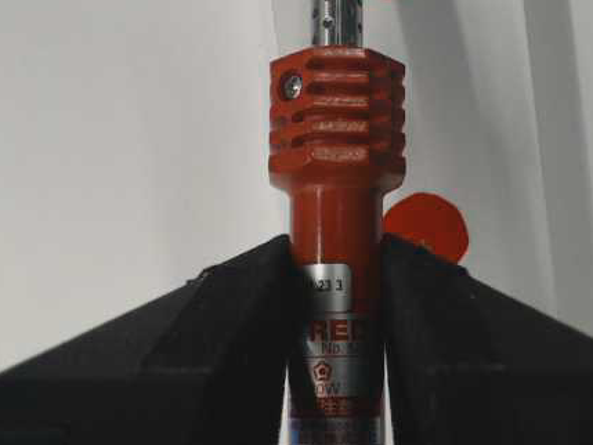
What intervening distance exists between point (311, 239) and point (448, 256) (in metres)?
0.054

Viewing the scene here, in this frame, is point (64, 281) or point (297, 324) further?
point (64, 281)

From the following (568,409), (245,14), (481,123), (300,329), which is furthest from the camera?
(245,14)

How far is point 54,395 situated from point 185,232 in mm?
144

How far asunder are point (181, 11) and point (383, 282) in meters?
0.106

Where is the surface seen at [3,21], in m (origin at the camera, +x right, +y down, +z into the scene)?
(-0.073, -0.050, 0.227)

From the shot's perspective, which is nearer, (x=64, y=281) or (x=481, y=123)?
(x=481, y=123)

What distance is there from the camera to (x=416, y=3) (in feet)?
0.634

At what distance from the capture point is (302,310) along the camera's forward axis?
15.0cm

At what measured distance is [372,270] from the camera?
151 mm

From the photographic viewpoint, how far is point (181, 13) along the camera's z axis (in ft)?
0.727

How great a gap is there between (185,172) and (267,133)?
0.074 feet

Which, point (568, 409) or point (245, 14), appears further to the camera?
point (245, 14)

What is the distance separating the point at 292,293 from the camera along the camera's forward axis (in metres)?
0.152

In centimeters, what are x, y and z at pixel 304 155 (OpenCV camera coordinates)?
(0.1, -1.1, 15.0)

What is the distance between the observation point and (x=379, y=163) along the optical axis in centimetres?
15.1

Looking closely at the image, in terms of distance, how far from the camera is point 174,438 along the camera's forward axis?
76 mm

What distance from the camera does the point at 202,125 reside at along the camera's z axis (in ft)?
0.732

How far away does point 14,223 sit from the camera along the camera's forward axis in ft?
0.757

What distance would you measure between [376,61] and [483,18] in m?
0.051

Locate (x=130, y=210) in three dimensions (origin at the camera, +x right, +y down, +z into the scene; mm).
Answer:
(-41, -3, 227)

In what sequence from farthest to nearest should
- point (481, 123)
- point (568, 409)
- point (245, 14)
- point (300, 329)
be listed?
point (245, 14) → point (481, 123) → point (300, 329) → point (568, 409)

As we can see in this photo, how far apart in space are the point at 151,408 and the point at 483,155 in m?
0.131
